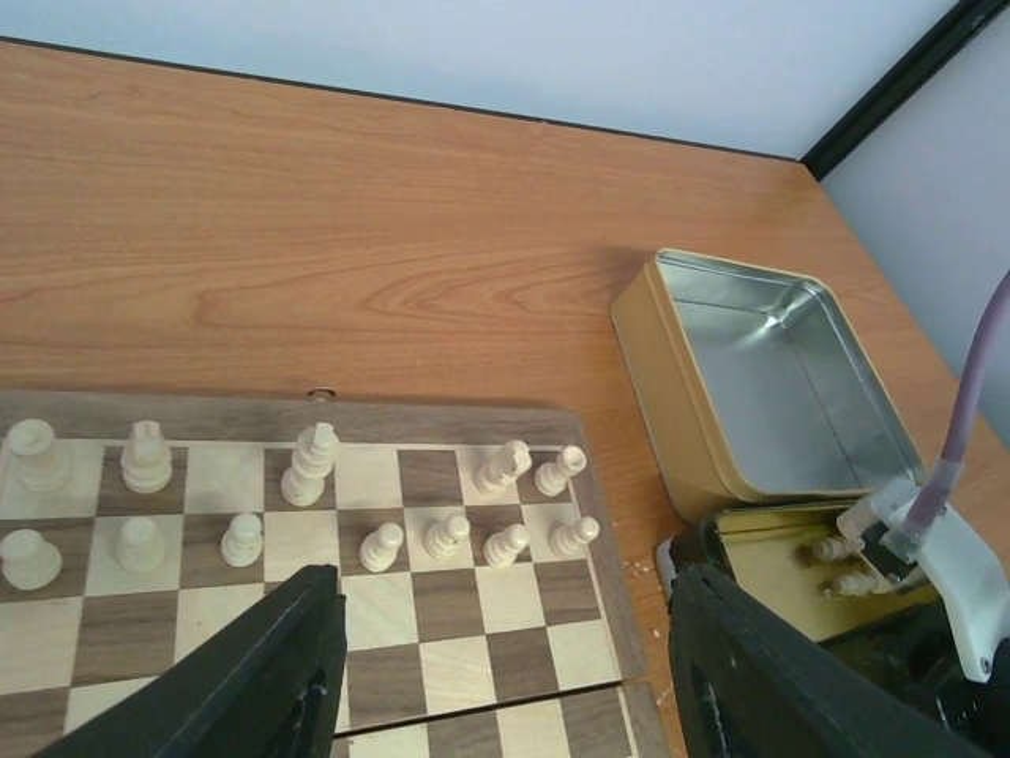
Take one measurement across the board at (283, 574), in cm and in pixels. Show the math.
Real span ≈ 24.1 cm
Opposite edges: (60, 574), (620, 574)
Apparent span = 620 - 60 = 560 px
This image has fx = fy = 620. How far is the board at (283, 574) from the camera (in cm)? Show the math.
Depth = focal length × real span / apparent span = 620 × 24.1 / 560 = 26.7 cm
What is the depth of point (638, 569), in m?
0.352
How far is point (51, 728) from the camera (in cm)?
19.8
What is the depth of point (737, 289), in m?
0.491
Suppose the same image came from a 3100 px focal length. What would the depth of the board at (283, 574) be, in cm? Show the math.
Depth = focal length × real span / apparent span = 3100 × 24.1 / 560 = 133.4 cm
